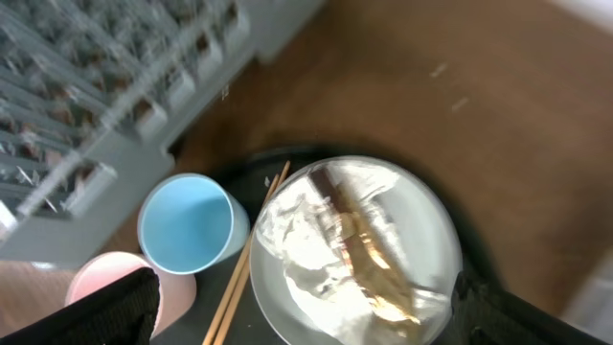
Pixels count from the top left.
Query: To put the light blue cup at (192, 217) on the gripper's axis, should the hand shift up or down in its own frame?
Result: Down.
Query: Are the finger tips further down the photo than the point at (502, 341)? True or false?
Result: False.
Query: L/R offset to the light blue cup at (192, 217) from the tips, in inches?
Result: Left 4.0 inches.
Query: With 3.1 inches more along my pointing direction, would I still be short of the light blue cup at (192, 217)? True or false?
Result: True.
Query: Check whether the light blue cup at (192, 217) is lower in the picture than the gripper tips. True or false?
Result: False.
